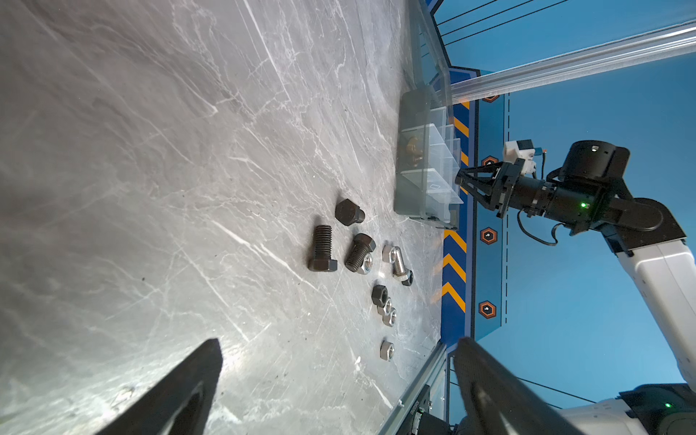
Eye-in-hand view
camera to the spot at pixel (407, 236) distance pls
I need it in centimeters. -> About 45.0 centimeters from the camera.
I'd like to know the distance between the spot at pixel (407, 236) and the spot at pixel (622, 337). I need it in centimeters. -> About 57.6 centimeters.
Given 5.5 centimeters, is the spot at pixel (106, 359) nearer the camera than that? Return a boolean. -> false
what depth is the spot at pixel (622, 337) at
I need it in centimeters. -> Somewhere near 55.5 centimeters.
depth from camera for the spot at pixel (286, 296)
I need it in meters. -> Around 0.206 meters.
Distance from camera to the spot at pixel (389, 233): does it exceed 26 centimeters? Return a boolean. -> true
